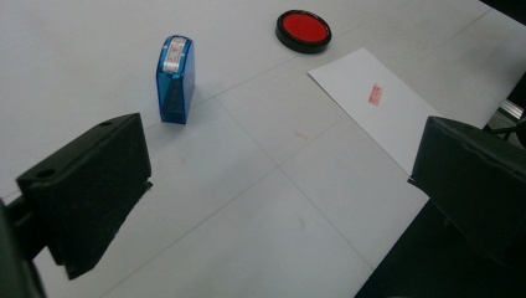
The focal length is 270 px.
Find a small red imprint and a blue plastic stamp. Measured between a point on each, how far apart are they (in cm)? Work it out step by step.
Small red imprint: pixel (375, 96), depth ≈ 30.1 cm
Blue plastic stamp: pixel (176, 66), depth ≈ 19.2 cm
Difference across the image ≈ 18.7 cm
Depth difference = 30.1 − 19.2 = 10.9 cm
Straight-line distance = √(difference across the image² + depth difference²) = √(18.7² + 10.9²) = 21.6 cm
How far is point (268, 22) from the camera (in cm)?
33.5
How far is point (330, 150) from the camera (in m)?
0.248
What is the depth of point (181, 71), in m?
0.192
